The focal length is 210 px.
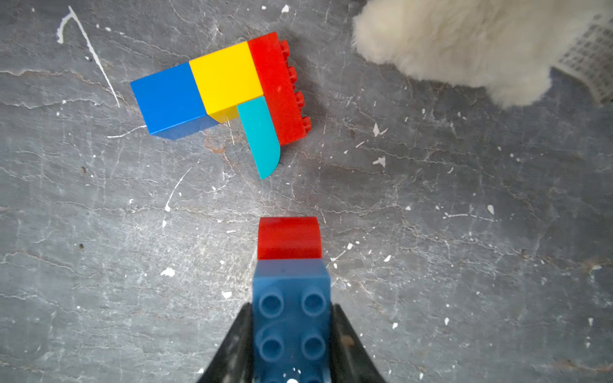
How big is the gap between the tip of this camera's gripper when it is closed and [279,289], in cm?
2.4

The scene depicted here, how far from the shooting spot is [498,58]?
4.39 inches

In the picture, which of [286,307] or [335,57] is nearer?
[286,307]

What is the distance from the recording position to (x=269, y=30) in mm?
160

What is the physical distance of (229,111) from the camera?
14.6 centimetres

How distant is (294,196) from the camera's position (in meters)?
0.18

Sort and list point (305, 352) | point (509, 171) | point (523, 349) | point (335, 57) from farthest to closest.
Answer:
point (523, 349) > point (509, 171) > point (335, 57) > point (305, 352)

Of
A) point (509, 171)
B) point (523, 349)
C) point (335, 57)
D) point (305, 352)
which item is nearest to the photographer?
point (305, 352)

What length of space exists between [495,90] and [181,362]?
0.31m

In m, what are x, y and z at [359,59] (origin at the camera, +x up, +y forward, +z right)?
(0.096, 0.166, 0.050)

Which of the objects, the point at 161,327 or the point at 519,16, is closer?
the point at 519,16

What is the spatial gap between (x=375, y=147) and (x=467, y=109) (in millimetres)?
83

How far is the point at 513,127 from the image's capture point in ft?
0.60

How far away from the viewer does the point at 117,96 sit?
0.16m

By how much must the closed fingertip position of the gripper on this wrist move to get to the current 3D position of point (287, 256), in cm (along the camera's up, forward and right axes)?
(2.3, 0.2, -0.4)

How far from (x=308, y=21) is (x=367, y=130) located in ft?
0.29

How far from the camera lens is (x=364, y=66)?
0.549 ft

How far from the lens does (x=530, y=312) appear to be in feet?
0.68

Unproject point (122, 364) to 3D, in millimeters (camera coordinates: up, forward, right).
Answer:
(-139, 185, -149)

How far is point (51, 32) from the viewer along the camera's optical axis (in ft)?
0.50

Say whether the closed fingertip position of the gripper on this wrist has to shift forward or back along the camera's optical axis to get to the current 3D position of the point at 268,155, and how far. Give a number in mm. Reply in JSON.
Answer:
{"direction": "forward", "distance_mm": 45}

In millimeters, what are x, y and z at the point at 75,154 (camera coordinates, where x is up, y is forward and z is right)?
(27, 162, -166)

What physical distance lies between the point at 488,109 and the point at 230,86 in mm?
207

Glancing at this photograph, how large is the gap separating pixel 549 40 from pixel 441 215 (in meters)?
0.12

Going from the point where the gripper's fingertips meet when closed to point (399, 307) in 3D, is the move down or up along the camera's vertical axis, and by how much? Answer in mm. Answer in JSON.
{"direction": "down", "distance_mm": 48}

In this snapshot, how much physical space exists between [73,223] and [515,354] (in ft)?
1.36

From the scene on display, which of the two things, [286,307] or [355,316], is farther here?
[355,316]
